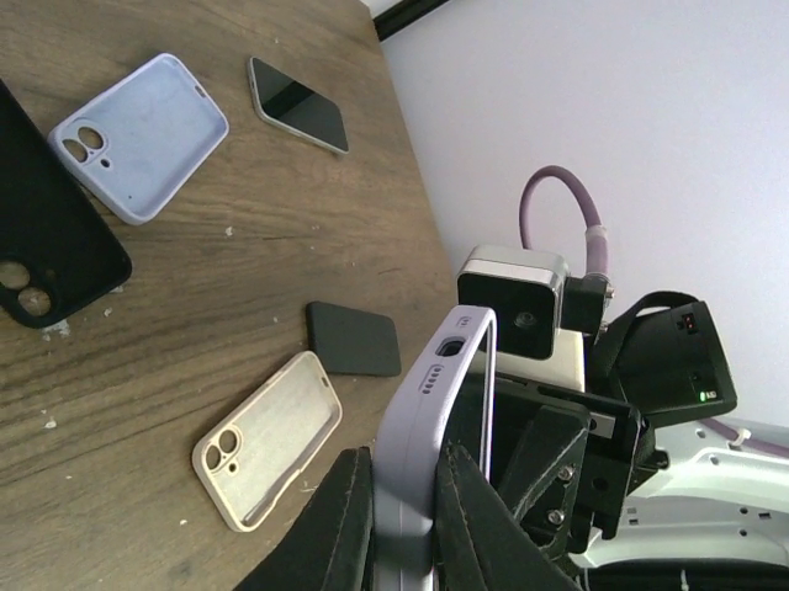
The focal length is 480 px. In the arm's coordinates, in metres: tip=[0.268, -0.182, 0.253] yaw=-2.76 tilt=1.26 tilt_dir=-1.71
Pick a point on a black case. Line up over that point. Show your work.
Black case: pixel (53, 233)
Where the gripper would land: left of the image
Offset right in the image ≈ -0.009 m (as if seen from straight overhead; perspective puts the point's pixel right of the landing spot)
Offset up in the image ≈ 0.161 m
Image right, in the arm's axes = (cos(yaw), sin(yaw)) = (cos(-2.76), sin(-2.76)) = (-0.928, -0.372)
Image up, in the arm's axes = (-sin(yaw), cos(yaw)) = (0.372, -0.928)
Move = offset right × image right + offset up × image up = -0.009 × (-0.928, -0.372) + 0.161 × (0.372, -0.928) = (0.068, -0.146) m
Goal = tip + move = (0.268, -0.182) + (0.068, -0.146) = (0.336, -0.328) m
Distance to move = √(0.068² + (-0.146)²) = 0.161 m
Lined up to begin with (within 0.02 m)? 0.161 ≥ 0.02, so no
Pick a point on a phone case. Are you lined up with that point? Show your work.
Phone case: pixel (152, 128)
Where the gripper would land: left of the image
Offset right in the image ≈ 0.021 m
Offset up in the image ≈ 0.279 m
Image right, in the arm's axes = (cos(yaw), sin(yaw)) = (cos(-2.76), sin(-2.76)) = (-0.928, -0.372)
Image up, in the arm's axes = (-sin(yaw), cos(yaw)) = (0.372, -0.928)
Move = offset right × image right + offset up × image up = 0.021 × (-0.928, -0.372) + 0.279 × (0.372, -0.928) = (0.084, -0.267) m
Goal = tip + move = (0.268, -0.182) + (0.084, -0.267) = (0.352, -0.449) m
Distance to move = √(0.084² + (-0.267)²) = 0.280 m
Lined up (within 0.02 m)? 0.280 ≥ 0.02, so no
